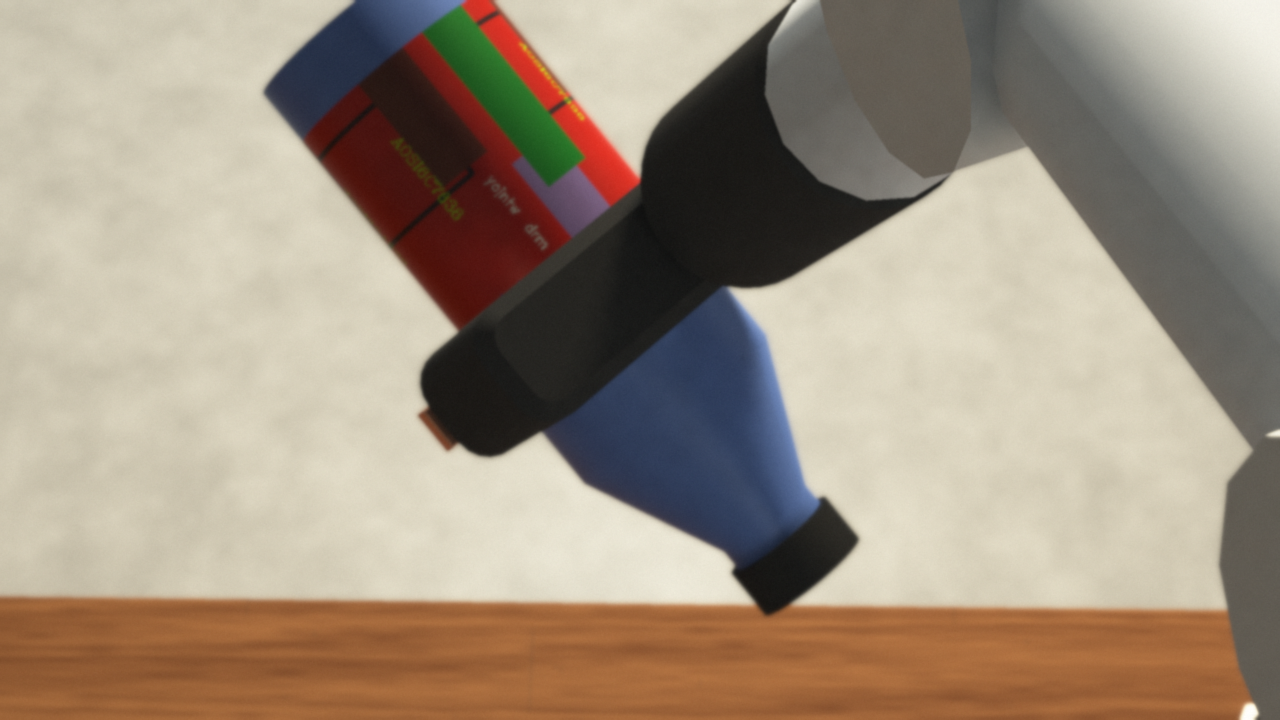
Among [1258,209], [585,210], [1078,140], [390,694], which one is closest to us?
[1258,209]

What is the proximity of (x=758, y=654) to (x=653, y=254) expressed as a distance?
0.368 meters

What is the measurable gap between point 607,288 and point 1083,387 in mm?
1540

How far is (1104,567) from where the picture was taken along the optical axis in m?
1.883

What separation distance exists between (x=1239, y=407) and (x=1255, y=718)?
1.864 ft

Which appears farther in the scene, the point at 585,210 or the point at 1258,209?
the point at 585,210

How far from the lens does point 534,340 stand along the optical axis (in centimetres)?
48.3

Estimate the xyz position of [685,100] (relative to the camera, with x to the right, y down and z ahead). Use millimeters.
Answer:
(9, -50, 477)

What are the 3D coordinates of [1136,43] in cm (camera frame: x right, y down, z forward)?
(6.2, -3.9, 30.8)

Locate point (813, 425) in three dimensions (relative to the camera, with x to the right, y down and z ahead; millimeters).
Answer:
(137, 52, 1964)

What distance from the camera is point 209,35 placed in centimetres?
222.6

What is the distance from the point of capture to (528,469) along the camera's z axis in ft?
6.357

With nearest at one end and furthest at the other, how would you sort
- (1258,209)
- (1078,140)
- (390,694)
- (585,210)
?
1. (1258,209)
2. (1078,140)
3. (585,210)
4. (390,694)

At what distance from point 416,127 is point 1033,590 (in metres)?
1.365

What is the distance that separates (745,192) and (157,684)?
17.57 inches

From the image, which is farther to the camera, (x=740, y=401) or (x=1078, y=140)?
(x=740, y=401)

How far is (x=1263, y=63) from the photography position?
0.293 meters

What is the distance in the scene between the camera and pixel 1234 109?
0.949 ft

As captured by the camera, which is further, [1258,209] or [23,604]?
[23,604]

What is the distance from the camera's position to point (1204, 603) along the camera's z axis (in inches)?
73.36

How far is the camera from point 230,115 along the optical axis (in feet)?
7.109

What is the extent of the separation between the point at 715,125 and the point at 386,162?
0.143 meters

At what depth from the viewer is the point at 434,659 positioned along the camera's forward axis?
839 mm
